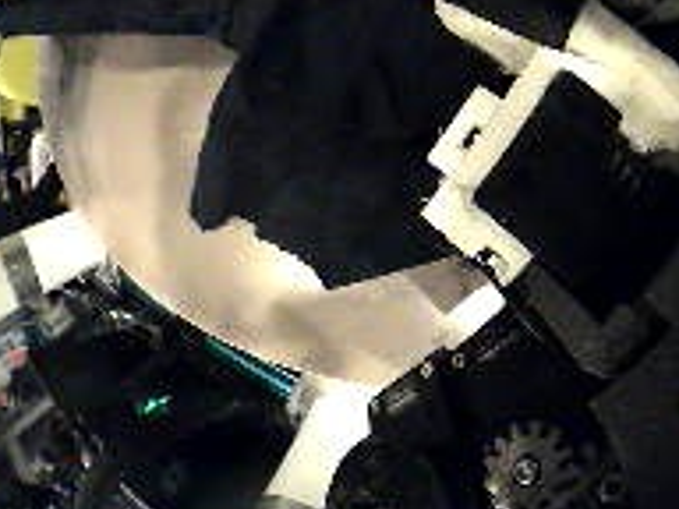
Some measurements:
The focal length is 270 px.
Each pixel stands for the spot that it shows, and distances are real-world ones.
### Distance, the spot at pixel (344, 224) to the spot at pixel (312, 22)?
Approximately 8.0 cm.

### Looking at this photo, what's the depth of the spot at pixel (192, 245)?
16.0 cm.

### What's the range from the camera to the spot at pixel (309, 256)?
Approximately 12.1 cm.

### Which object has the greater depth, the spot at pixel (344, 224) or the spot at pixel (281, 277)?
The spot at pixel (281, 277), it's more distant.

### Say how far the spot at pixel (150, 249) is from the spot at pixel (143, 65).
Roughly 13.4 cm.

